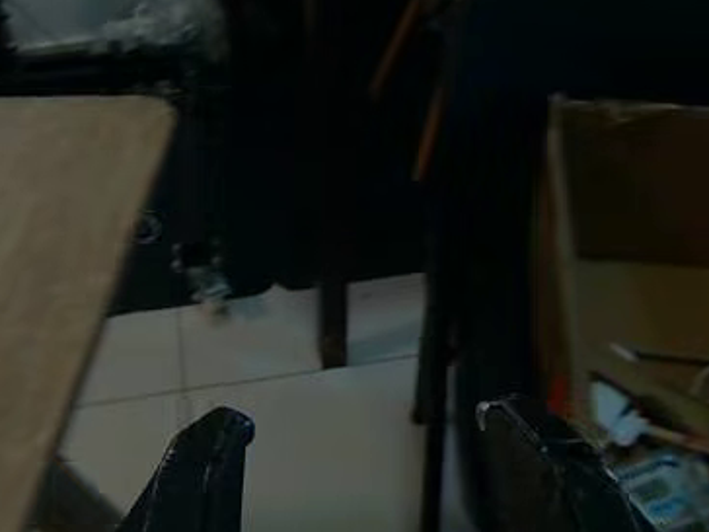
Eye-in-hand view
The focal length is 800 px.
[request] What depth does the camera see the spot at column 669, row 266 at? I need it in centimeters.
[reply] approximately 78.9 cm
[request] Estimate how far the spot at column 669, row 266 lies from the spot at column 78, row 330 in the physical scene. I need it in centimeters.
[reply] approximately 62.4 cm
[request] how far away is the spot at column 123, row 240 from the camera in this shot
I need it in centimeters.
[reply] approximately 35.8 cm
[request] The spot at column 26, row 172 is how far from the camera? I need it in centimeters.
[reply] approximately 40.2 cm
[request] 18 cm — is the spot at column 78, row 330 closer than that to the camera? (yes/no)
[reply] no
[request] Between the spot at column 80, row 269 and the spot at column 123, row 240, what's the distance? I need it in centimeters.
[reply] approximately 2.4 cm
[request] Please identify which of the spot at column 339, row 338 and the spot at column 131, row 203 is nearest the camera.
[reply] the spot at column 131, row 203
